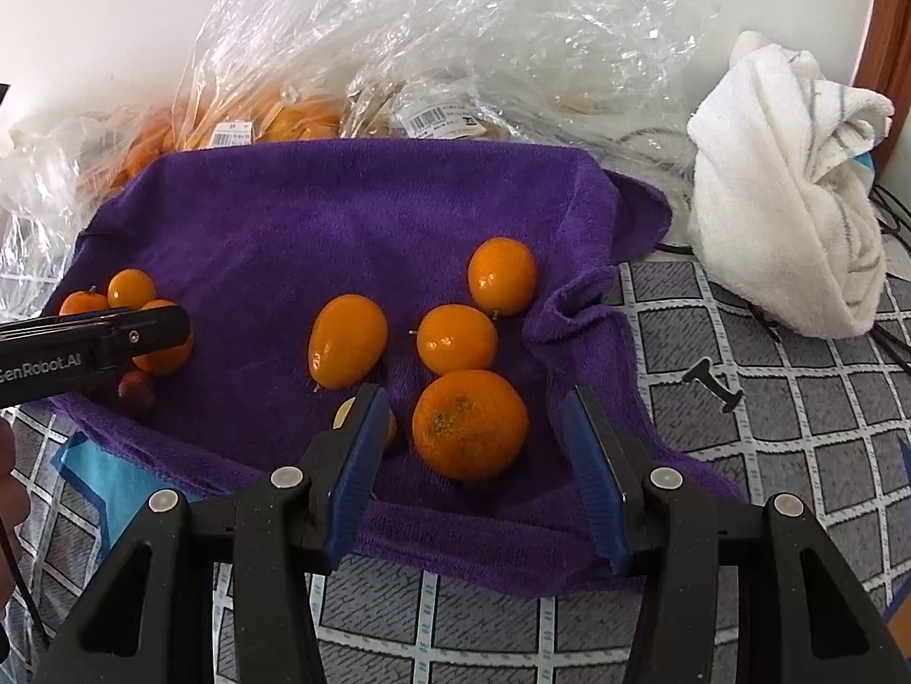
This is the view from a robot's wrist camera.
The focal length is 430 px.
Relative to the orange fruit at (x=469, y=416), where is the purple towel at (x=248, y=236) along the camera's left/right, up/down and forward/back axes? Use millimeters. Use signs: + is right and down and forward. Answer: (-144, -75, 109)
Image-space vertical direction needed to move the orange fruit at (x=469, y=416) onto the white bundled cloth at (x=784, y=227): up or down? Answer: up
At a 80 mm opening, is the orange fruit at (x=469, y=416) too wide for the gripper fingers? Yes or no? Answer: no
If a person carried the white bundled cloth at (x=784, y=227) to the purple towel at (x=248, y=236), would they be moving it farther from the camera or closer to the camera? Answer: farther
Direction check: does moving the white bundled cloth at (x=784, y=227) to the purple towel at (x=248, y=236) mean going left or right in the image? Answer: left
